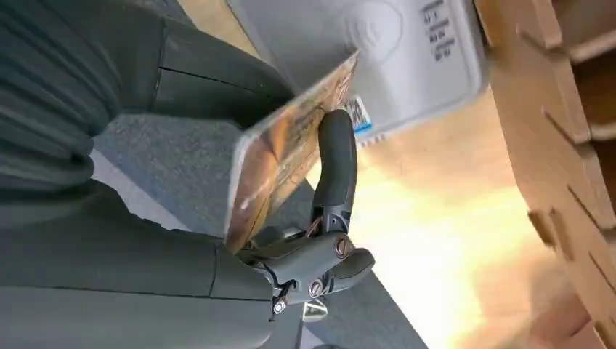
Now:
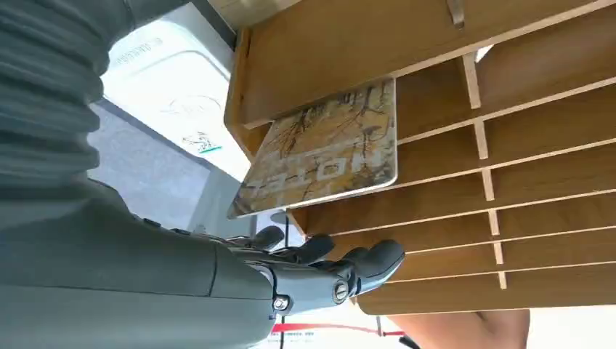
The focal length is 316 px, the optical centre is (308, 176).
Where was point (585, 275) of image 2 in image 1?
out of view
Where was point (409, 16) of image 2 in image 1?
out of view
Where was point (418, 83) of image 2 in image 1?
out of view
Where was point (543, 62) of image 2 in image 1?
out of view
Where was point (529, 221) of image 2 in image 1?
out of view
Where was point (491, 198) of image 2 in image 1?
out of view
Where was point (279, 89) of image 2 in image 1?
out of view
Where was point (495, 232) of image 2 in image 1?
out of view
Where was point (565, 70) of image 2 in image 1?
out of view
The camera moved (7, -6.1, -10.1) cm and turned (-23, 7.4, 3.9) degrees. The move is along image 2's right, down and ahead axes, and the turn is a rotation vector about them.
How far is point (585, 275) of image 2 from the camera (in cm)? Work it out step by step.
In image 1: out of view, so can't triangulate
Depth by eye ≈ 17.7 cm
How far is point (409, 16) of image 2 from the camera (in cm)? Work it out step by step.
In image 1: out of view, so can't triangulate
Depth by eye ≈ 12.3 cm
